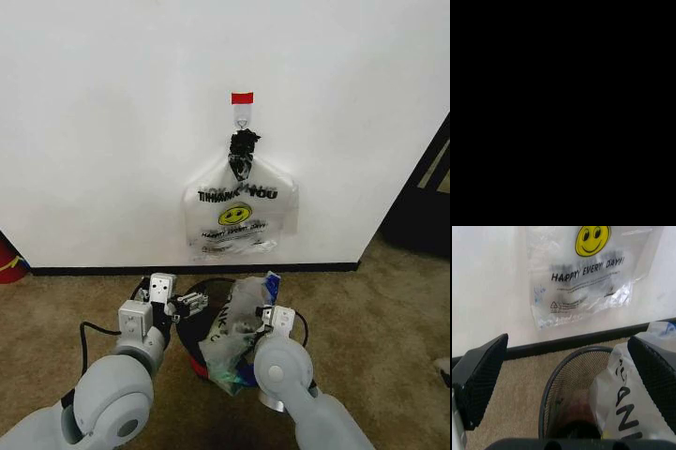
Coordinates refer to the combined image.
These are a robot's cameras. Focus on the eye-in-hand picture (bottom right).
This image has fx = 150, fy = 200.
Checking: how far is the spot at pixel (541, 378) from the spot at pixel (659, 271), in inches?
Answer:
About 19.4 inches.
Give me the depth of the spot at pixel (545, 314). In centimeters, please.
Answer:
About 41.2 centimeters.
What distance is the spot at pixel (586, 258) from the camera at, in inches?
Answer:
About 14.7 inches.
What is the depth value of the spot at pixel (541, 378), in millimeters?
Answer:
About 567 millimeters.
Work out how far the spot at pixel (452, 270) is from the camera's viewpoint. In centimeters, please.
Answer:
About 35.1 centimeters.
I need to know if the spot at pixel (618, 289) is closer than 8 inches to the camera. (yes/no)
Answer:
No.
